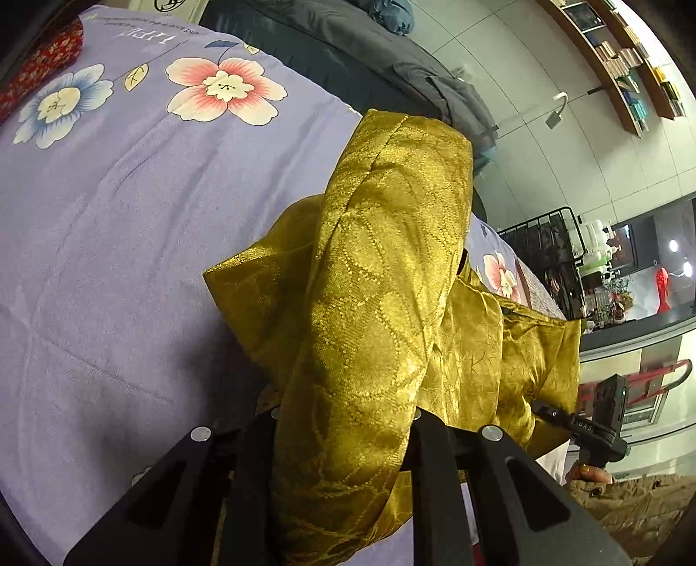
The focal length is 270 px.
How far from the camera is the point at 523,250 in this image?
1081 mm

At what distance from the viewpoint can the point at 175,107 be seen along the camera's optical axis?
189mm

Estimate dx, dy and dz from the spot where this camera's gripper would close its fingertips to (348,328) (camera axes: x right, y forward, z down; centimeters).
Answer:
(0.0, -6.6, -2.6)

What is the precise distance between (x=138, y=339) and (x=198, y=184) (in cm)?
14.0

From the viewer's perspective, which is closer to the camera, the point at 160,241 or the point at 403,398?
the point at 403,398

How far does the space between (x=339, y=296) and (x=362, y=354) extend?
0.050 feet

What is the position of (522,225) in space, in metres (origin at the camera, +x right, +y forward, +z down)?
(0.987, 1.248, -0.379)

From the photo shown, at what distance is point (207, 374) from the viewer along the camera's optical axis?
170 mm

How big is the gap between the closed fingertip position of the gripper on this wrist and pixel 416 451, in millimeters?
70

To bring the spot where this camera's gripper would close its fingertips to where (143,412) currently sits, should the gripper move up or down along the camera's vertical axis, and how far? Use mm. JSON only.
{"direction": "down", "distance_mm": 49}

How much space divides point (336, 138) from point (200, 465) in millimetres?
377

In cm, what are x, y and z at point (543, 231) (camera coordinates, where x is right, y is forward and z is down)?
(98.7, 105.6, -30.4)

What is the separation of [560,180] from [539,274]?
697mm

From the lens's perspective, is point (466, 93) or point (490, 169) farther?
point (490, 169)

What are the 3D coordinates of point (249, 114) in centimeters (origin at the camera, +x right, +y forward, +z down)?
(-11.4, 24.6, -20.7)

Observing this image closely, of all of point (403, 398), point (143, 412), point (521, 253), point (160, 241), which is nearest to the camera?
point (403, 398)

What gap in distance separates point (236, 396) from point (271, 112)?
0.313 metres

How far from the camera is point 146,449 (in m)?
0.123

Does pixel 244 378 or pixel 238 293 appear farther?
pixel 244 378

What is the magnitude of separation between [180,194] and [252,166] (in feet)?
0.268

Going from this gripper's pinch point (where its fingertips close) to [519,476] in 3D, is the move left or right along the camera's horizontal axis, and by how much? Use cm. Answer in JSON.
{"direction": "right", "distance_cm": 4.5}

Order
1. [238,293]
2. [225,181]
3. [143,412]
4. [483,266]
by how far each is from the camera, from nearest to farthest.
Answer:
[238,293] → [143,412] → [225,181] → [483,266]

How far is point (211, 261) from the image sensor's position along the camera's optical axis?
192 millimetres

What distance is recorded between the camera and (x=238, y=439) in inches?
2.73

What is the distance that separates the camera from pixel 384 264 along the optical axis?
70 millimetres

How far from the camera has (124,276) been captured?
0.476 ft

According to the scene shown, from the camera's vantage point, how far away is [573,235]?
0.920 metres
